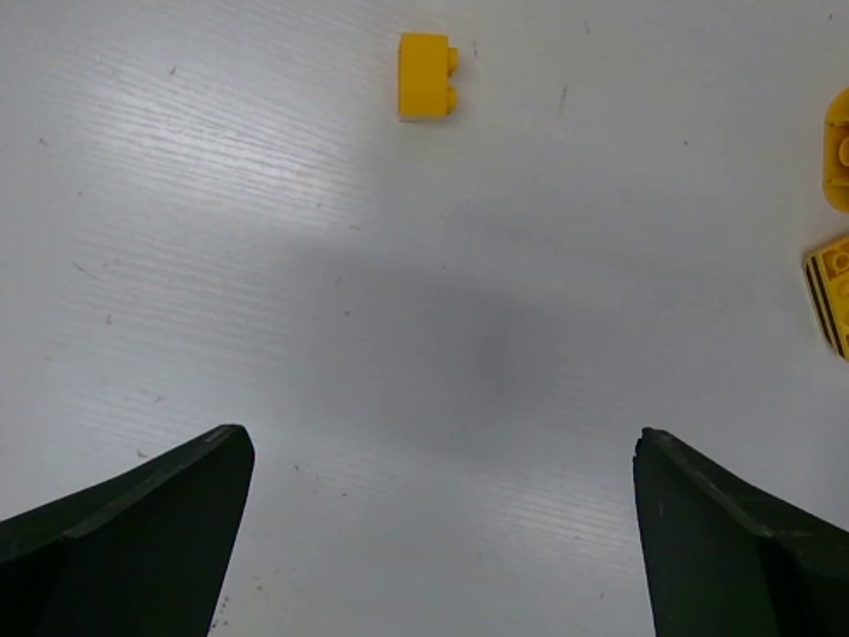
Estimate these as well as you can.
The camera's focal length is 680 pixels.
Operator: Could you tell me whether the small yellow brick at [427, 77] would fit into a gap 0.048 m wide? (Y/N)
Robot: Y
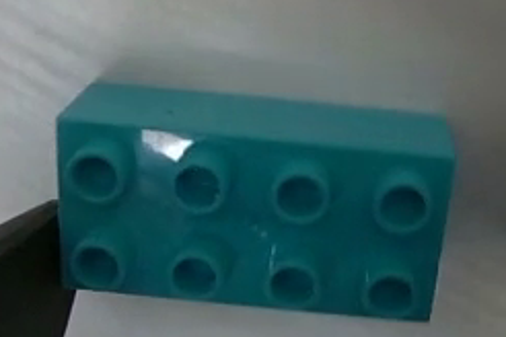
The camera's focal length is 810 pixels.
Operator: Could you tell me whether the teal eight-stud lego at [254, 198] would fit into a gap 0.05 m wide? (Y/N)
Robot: Y
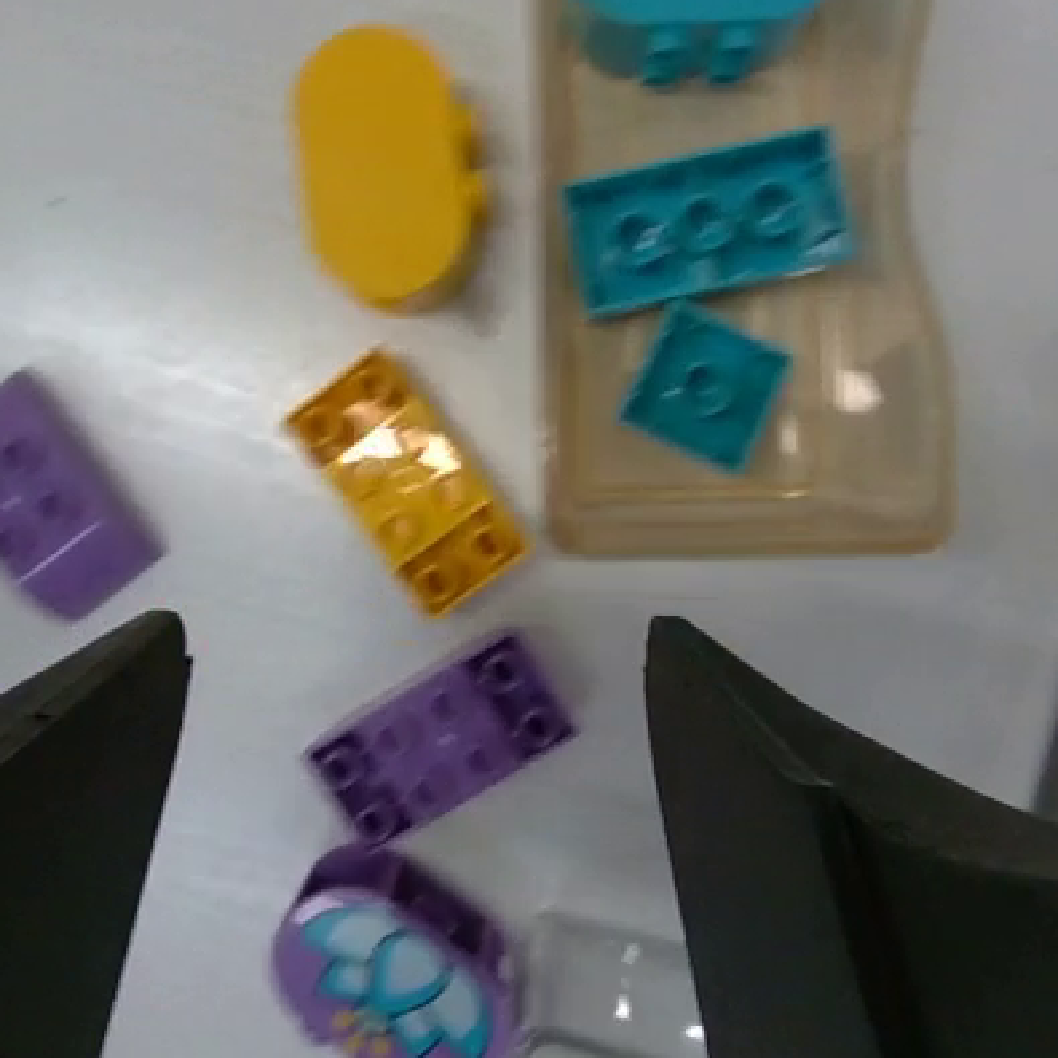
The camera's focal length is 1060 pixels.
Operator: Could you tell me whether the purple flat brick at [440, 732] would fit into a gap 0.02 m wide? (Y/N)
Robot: N
